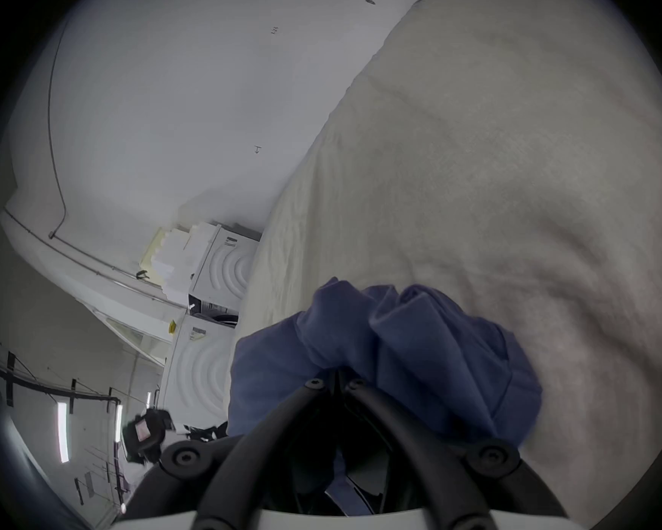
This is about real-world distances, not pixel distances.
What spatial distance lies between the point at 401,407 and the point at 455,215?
0.094 metres

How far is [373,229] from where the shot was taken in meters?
0.166

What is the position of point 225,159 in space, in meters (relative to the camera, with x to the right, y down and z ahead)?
(-0.651, -0.643, 1.123)

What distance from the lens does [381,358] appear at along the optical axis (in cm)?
9.4

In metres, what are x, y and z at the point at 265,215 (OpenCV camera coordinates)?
(-0.473, -0.358, 1.481)

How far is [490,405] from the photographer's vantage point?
0.181 ft

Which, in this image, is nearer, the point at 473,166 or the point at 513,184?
the point at 513,184

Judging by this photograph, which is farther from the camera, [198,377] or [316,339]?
[198,377]

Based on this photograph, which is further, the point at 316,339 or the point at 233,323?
the point at 233,323

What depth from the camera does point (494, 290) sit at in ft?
0.229

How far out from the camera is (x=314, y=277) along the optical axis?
24.3 cm

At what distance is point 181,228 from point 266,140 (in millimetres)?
1130

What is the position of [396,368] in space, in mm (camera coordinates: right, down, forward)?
(30, 48, 89)

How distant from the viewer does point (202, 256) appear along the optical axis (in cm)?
125.8

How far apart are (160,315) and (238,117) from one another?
1.771 m

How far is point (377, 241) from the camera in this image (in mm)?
155

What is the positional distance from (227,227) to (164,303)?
1.012 m

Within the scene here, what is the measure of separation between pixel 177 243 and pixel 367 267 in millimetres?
1497

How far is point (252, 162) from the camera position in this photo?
1.147m

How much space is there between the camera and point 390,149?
181 mm

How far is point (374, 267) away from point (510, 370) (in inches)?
4.22

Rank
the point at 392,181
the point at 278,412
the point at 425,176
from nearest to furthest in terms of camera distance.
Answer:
the point at 278,412
the point at 425,176
the point at 392,181

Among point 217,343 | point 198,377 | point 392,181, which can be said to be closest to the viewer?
point 392,181
